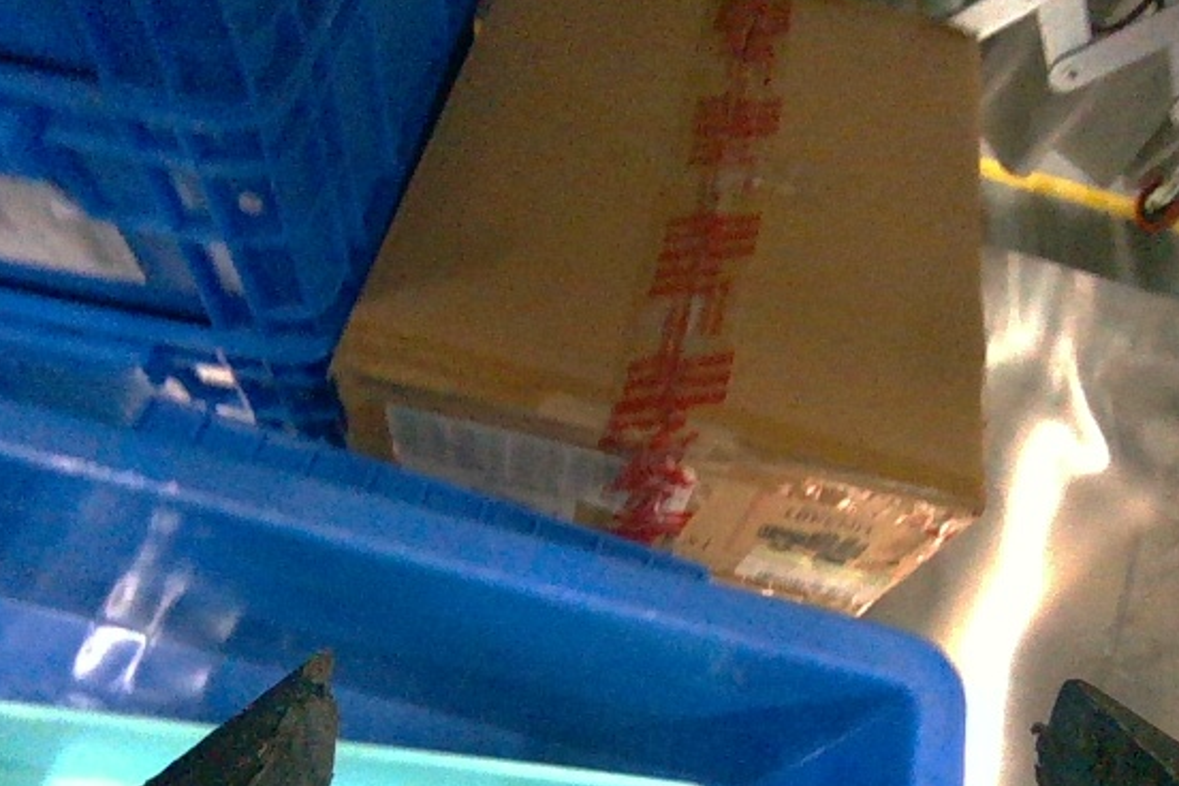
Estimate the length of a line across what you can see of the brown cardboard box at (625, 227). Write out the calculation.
True size ≈ 36.6 cm
Endpoints: (425, 157), (983, 354)
Apparent size = √((983 - 425)² + (354 - 157)²) = 592 px
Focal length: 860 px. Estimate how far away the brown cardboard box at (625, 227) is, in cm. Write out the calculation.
Depth = focal length · true size / apparent size = 860 · 36.6 / 592 = 53.2 cm
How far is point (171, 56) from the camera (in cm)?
32.4
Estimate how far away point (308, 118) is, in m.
0.382
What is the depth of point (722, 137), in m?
0.577
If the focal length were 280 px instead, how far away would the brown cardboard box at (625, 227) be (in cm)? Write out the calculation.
Depth = focal length · true size / apparent size = 280 · 36.6 / 592 = 17.3 cm
